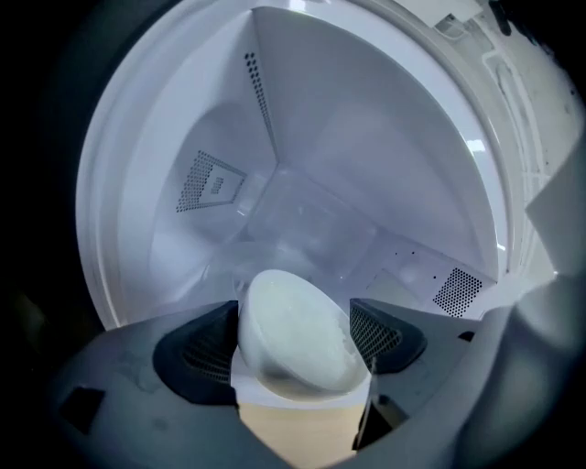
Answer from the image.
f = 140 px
In this image, the depth of the spot at pixel column 243, row 194 is roughly 8 inches.
The spot at pixel column 391, row 260 sits deeper in the scene than the spot at pixel column 191, row 217, by 5 inches.
Between the spot at pixel column 300, row 212 and the spot at pixel column 414, row 247, the one that lies farther from the camera is the spot at pixel column 300, row 212.
Relative to the camera, the spot at pixel column 277, row 181 sits at a depth of 11 inches.
Taking depth into account, the spot at pixel column 408, row 299 and the spot at pixel column 243, row 194 are 12 inches apart.
From where the picture was taken, the spot at pixel column 408, row 299 is about 7 inches away.
Straight-line distance, the spot at pixel column 300, row 212 to the spot at pixel column 277, row 181: 3 inches.
